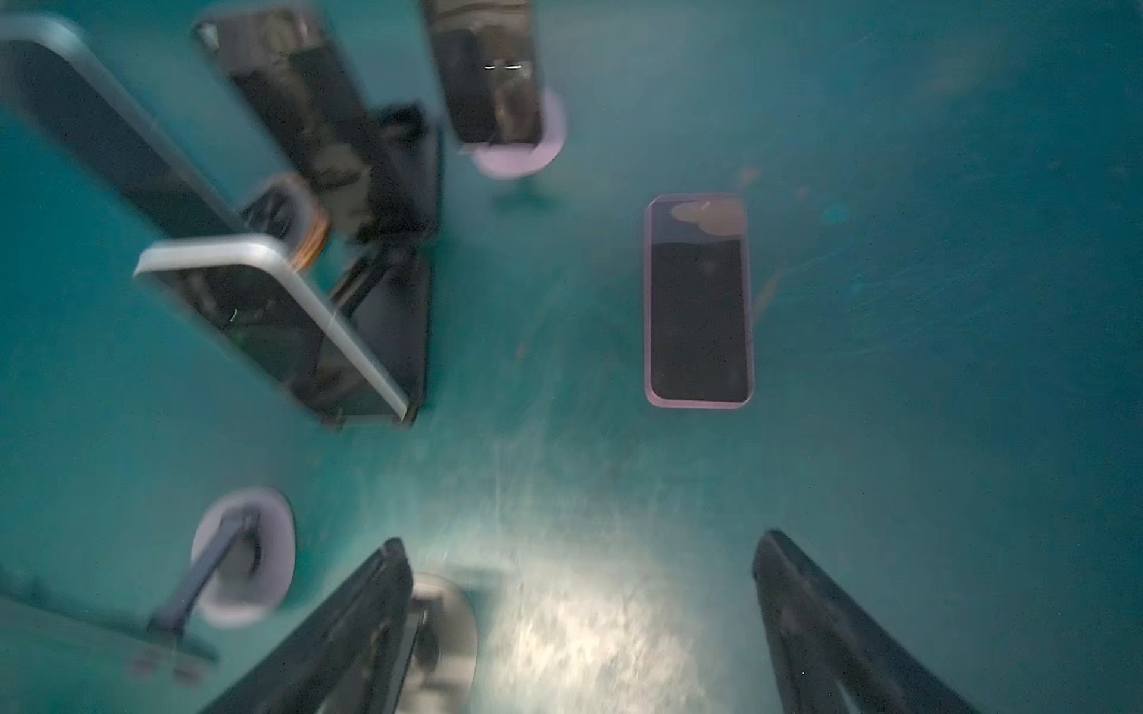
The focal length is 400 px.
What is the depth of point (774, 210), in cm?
30.4
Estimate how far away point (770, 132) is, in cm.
31.8
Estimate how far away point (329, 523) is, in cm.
29.4
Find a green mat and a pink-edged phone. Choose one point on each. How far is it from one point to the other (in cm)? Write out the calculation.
Green mat: pixel (927, 370), depth ≈ 26.7 cm
Pink-edged phone: pixel (698, 302), depth ≈ 29.3 cm
Gap in the image plane ≈ 15.2 cm
Depth gap = 29.3 - 26.7 = 2.6 cm
Total distance = sqrt(gap in the image plane^2 + depth gap^2) = sqrt(15.2^2 + 2.6^2) = 15.4 cm
